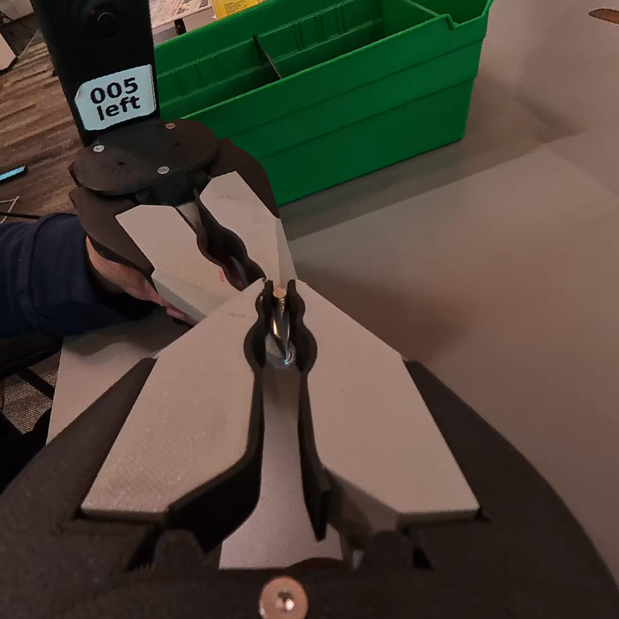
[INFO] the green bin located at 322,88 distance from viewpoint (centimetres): 29
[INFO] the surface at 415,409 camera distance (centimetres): 8
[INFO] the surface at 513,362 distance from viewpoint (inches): 9
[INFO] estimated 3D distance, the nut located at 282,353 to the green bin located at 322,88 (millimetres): 223
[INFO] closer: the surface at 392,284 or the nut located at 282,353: nut located at 282,353
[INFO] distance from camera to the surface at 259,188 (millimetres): 199
